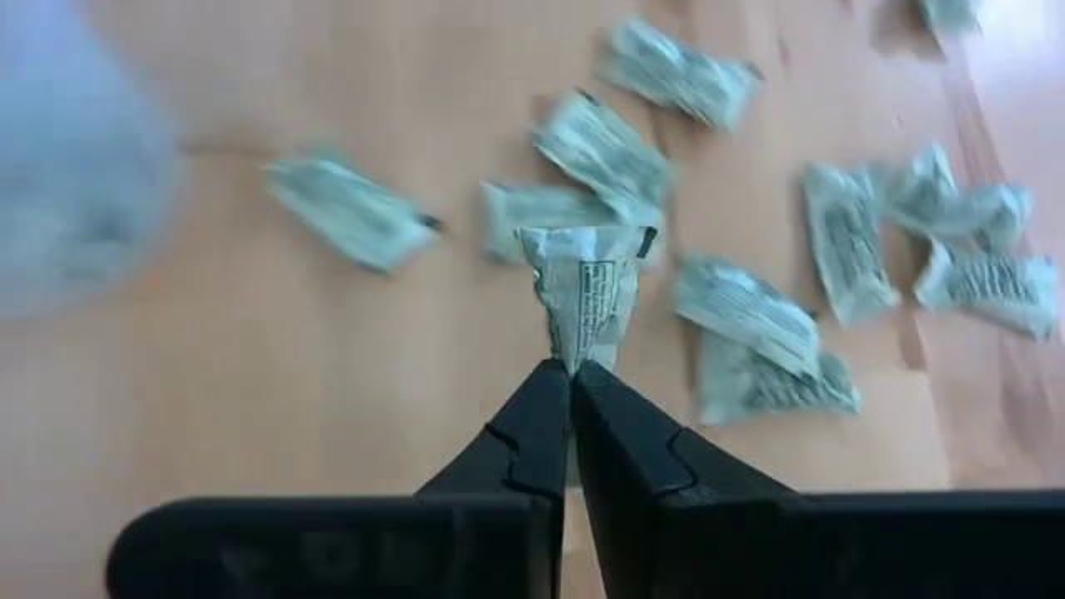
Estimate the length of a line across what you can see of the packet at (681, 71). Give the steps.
Real size ~ 2.4 cm
Endpoints: (666, 108), (691, 48)
Size in pixels = sqrt((691 - 666)**2 + (108 - 48)**2) = 65 px
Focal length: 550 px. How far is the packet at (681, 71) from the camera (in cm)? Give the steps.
Distance = focal length * real size / size in pixels = 550 * 2.4 / 65 = 20.3 cm
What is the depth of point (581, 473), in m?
0.096
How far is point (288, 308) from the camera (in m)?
0.175
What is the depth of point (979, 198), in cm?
18.8
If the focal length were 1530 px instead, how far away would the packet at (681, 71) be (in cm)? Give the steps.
Distance = focal length * real size / size in pixels = 1530 * 2.4 / 65 = 56.5 cm
